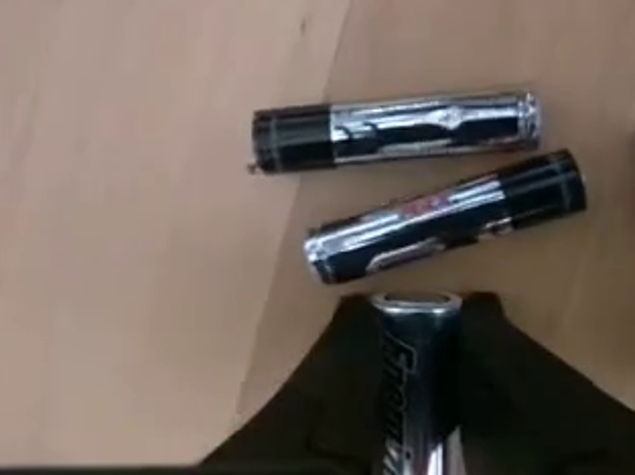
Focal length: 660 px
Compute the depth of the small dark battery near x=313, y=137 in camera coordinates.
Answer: 8.4 cm
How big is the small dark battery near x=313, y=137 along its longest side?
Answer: 3.7 cm
